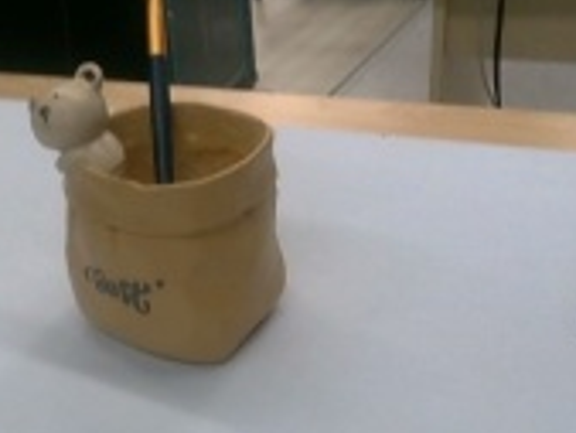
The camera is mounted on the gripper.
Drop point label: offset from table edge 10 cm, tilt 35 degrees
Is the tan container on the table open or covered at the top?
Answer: It is open at the top.
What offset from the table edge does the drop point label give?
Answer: The label gives an offset of 10 cm from the table edge.
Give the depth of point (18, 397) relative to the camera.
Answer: 261 mm.
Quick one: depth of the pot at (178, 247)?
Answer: 246 mm.
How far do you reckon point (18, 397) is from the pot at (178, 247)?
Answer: 85 mm.
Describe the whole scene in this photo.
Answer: A tan, sack-shaped holder with a bear figure on its rim stands on a pale tabletop with a wooden edge. A slim dark stick with an orange-yellow upper part stands inside it. Behind the table are a light floor, a dark object and a hanging black cable.
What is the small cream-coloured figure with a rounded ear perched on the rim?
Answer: It is a small bear figurine.
